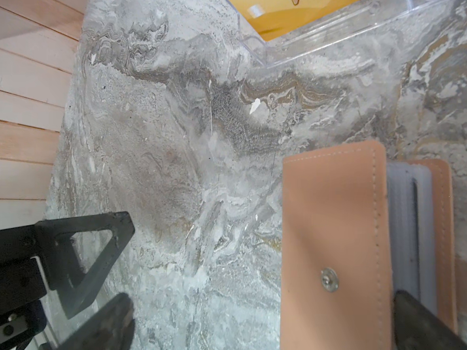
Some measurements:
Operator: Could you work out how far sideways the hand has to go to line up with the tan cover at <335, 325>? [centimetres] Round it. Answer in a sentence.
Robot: That's 3 centimeters right.
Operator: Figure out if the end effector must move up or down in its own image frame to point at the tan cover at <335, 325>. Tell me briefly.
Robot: Down in the wrist-cam view.
